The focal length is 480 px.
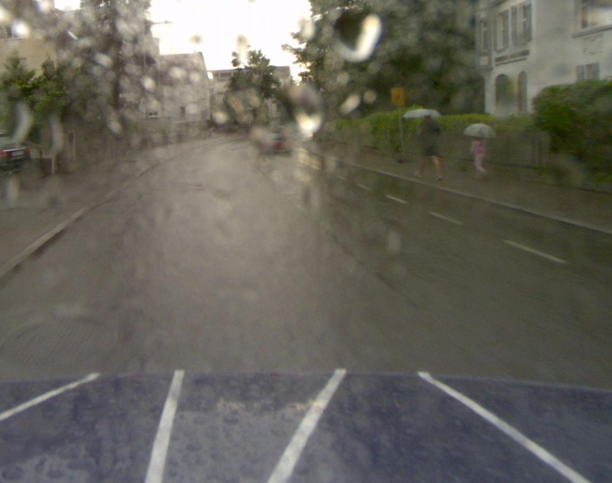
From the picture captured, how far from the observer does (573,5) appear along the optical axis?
2334 cm

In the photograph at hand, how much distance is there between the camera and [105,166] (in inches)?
669

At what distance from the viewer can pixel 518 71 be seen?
26.8 metres

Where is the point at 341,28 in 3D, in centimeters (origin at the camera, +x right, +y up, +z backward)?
(244, 1457, -3245)

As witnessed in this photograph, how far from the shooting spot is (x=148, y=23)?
29.4 meters

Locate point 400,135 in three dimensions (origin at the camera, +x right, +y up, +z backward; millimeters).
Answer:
(3438, 4105, -19426)

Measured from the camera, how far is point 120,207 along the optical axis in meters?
9.27

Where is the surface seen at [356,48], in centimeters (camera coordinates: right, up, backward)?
(346, 1325, -3313)

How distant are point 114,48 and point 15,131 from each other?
68.0 ft

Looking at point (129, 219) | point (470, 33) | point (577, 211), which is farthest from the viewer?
point (470, 33)

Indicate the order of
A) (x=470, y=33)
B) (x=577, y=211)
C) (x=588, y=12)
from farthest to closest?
(x=470, y=33) → (x=588, y=12) → (x=577, y=211)

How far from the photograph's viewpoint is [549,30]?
944 inches

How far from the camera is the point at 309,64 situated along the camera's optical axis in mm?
34043

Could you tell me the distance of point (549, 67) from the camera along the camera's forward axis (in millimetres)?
24428

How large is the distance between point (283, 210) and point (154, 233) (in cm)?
305

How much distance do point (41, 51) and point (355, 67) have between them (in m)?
22.3

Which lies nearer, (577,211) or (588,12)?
(577,211)

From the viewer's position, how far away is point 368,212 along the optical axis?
9.54 metres

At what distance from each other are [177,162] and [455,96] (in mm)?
23036

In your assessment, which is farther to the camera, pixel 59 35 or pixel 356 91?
pixel 356 91

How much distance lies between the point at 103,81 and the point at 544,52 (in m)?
25.6

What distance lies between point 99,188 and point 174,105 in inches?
2569
